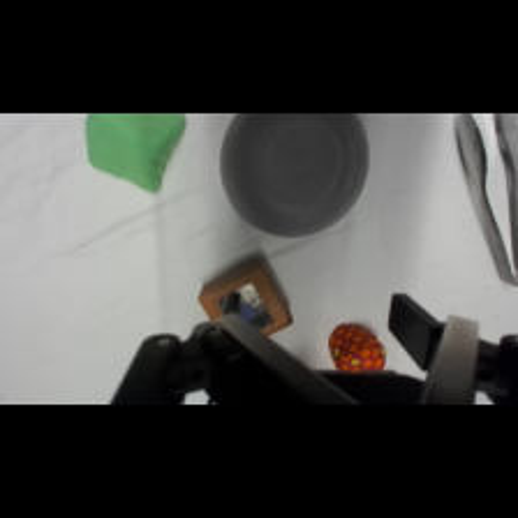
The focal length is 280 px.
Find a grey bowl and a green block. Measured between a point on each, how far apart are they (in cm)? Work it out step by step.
Grey bowl: pixel (294, 172), depth ≈ 28.0 cm
Green block: pixel (135, 146), depth ≈ 28.9 cm
Gap in the image plane ≈ 16.7 cm
Depth gap = 28.9 - 28.0 = 0.9 cm
Total distance = √(gap in the image plane² + depth gap²) = √(16.7² + 0.9²) = 16.7 cm
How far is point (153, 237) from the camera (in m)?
0.360
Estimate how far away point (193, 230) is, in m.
0.358
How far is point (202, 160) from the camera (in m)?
0.337
